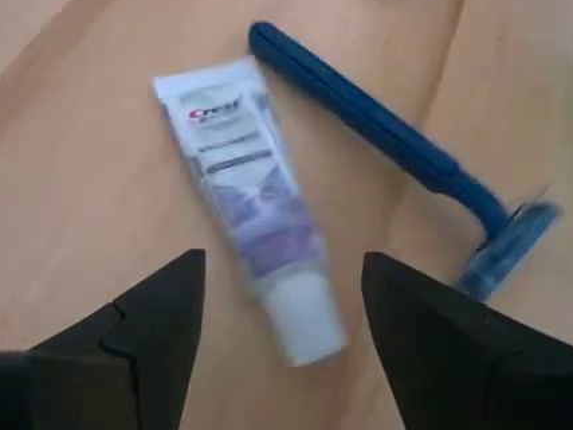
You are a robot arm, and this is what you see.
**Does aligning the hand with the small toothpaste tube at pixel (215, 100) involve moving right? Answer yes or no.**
No.

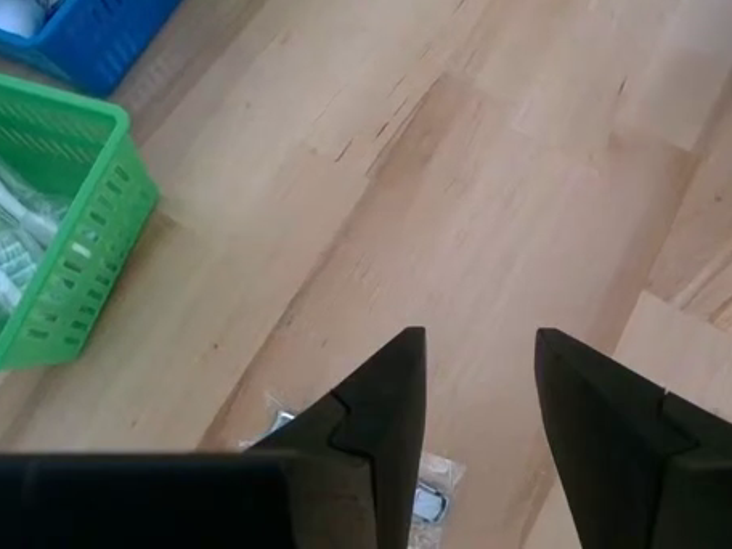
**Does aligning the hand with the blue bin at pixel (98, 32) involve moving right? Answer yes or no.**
No.

